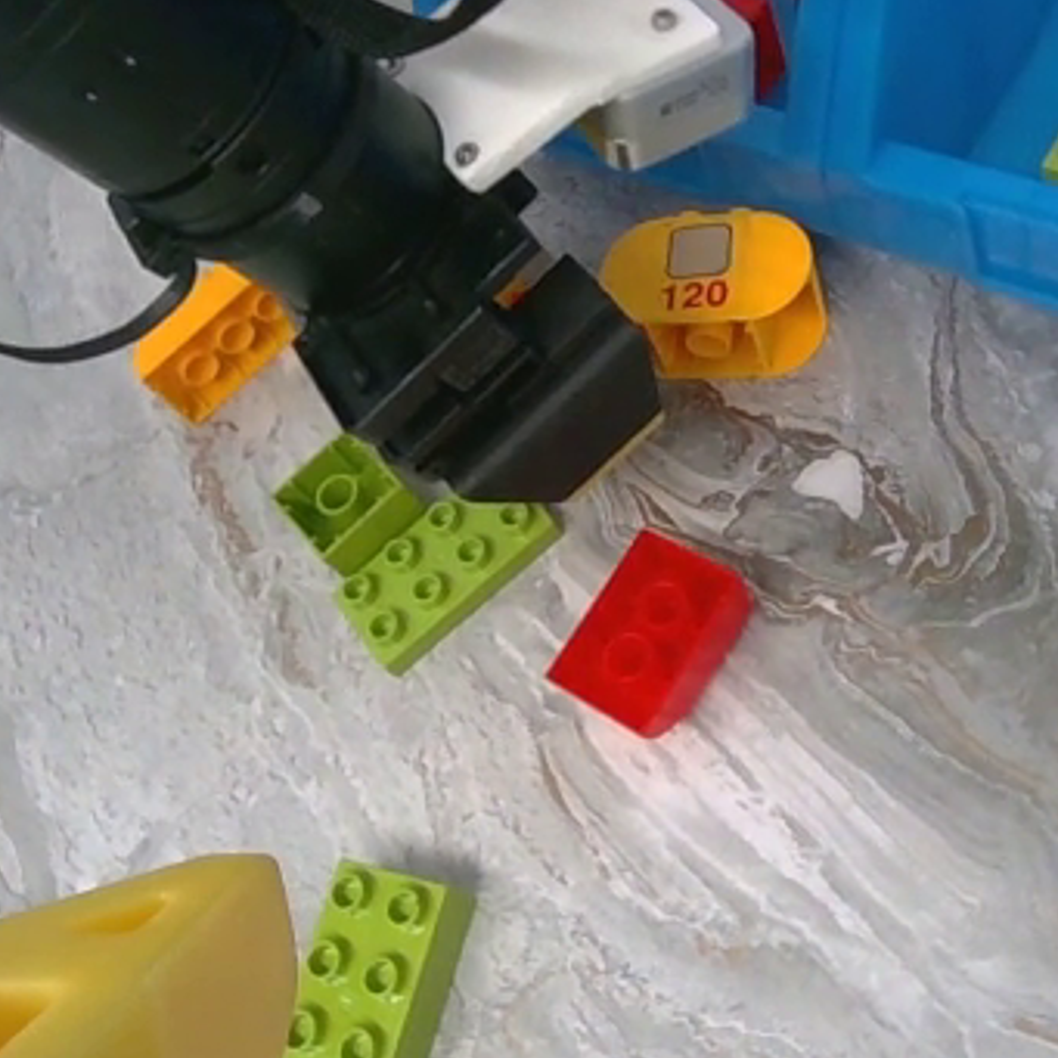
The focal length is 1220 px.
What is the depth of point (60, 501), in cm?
41.5
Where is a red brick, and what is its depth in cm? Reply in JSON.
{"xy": [650, 628], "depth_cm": 31.2}
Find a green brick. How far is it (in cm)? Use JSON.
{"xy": [367, 1013], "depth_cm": 28.4}
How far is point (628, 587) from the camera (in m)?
0.318
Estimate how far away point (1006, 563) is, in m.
0.317
